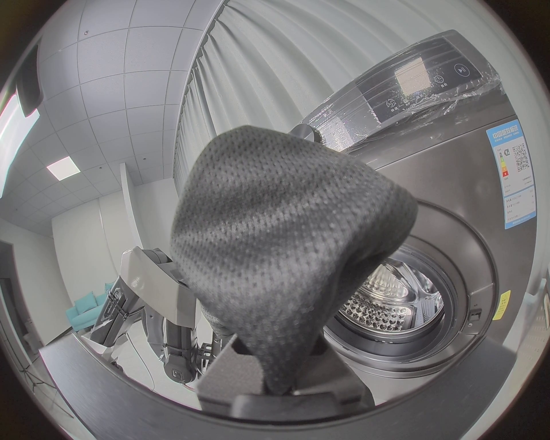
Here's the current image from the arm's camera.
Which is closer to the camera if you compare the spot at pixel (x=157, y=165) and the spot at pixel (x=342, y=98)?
Comparing how far the spot at pixel (x=157, y=165) and the spot at pixel (x=342, y=98) are from the camera, the nearer is the spot at pixel (x=342, y=98).
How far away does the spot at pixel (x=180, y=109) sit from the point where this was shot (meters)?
Looking through the camera, the spot at pixel (x=180, y=109) is about 1.810m away.
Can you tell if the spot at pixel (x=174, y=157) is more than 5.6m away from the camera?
no
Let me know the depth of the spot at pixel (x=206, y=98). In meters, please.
The depth of the spot at pixel (x=206, y=98) is 1.181m.
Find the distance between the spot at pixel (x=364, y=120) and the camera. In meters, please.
The estimated depth of the spot at pixel (x=364, y=120) from the camera is 0.143m.
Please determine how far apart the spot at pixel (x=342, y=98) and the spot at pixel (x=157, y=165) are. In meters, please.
The spot at pixel (x=157, y=165) lies at a distance from the spot at pixel (x=342, y=98) of about 4.061m.
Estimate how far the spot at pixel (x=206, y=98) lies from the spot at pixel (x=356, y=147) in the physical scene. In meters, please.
The 3D distance between the spot at pixel (x=356, y=147) and the spot at pixel (x=206, y=98) comes to 1.741m.
